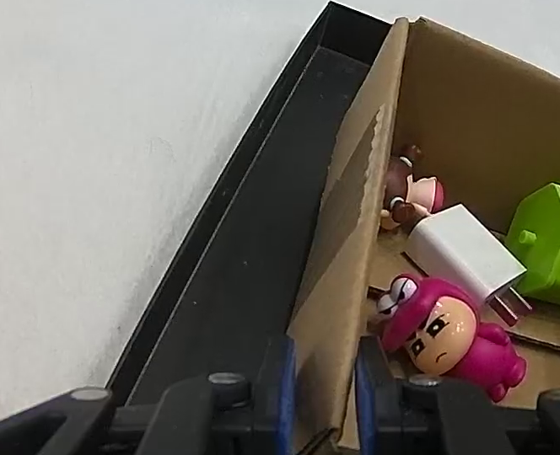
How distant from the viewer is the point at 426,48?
0.266 meters

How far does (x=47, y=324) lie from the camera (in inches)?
9.36

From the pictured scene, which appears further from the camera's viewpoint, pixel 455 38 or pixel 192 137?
pixel 192 137

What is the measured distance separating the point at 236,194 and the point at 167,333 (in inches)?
3.42

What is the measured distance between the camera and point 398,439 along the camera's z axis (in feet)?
0.315

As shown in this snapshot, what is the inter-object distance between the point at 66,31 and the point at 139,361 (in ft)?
0.752

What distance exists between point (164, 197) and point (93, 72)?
101 millimetres

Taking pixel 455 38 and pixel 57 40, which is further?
pixel 57 40

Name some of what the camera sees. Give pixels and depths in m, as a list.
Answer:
- white charger plug [469, 260]: 0.276 m
- small brown-haired doll [414, 189]: 0.298 m
- pink figurine [448, 336]: 0.240 m

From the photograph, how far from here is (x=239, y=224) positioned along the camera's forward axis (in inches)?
11.73

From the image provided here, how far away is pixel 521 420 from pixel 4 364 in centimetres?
19.5

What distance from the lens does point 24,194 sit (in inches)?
10.82

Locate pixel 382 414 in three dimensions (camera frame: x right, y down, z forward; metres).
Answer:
(0.017, 0.031, 0.100)

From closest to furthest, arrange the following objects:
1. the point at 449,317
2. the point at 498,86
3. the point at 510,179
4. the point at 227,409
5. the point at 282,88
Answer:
the point at 227,409 < the point at 449,317 < the point at 498,86 < the point at 510,179 < the point at 282,88

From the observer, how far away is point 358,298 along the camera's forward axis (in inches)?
6.06

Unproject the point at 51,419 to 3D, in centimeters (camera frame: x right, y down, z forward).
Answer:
(-3.5, 2.9, 8.9)

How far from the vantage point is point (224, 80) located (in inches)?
14.39

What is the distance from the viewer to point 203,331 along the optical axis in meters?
0.255
